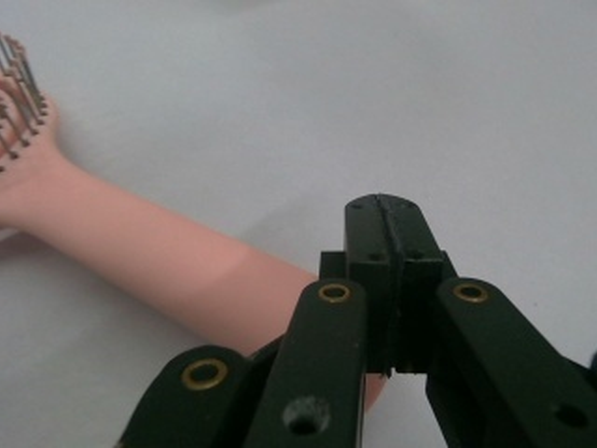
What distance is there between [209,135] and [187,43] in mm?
51

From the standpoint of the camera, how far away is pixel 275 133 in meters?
0.163

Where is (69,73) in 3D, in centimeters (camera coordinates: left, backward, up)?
(8.5, -15.9, 5.6)

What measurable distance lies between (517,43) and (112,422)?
0.887ft

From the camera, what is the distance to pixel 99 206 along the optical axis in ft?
0.380

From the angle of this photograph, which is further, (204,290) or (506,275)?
(506,275)

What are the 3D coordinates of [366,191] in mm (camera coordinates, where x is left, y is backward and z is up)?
(-27, -158, 13)

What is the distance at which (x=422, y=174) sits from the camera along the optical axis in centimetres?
16.7

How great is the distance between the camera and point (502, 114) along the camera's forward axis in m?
0.197

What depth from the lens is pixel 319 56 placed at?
19.1cm

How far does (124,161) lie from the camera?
5.70 inches

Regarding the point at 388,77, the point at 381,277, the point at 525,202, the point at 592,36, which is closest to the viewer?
the point at 381,277

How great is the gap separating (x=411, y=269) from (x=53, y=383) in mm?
96

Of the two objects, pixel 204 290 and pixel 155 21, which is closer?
pixel 204 290

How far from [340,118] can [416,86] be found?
1.96 inches

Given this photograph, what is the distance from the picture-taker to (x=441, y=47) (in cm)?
21.4

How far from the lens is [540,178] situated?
0.180m
